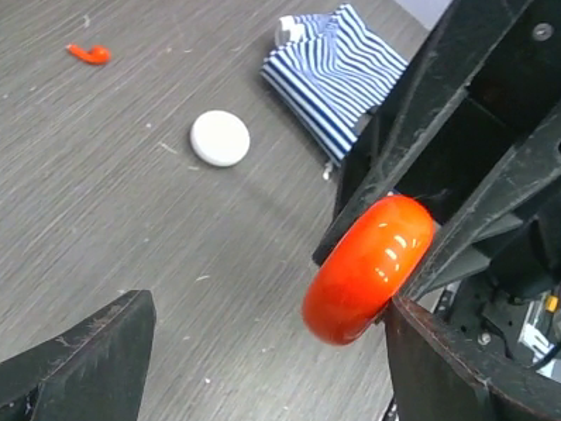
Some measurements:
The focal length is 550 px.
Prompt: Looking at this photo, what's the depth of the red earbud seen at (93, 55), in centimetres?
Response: Roughly 45.9 cm from the viewpoint.

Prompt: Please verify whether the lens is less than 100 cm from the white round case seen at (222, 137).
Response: Yes

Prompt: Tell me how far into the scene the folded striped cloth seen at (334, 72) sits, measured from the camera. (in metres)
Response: Roughly 0.555 m.

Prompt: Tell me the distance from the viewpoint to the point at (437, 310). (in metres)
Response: The point at (437, 310) sits about 0.489 m away.

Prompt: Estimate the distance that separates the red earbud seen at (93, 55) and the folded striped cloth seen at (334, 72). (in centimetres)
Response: Straight line: 22.9 cm.

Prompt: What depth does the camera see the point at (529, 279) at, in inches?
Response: Depth: 19.0 in.

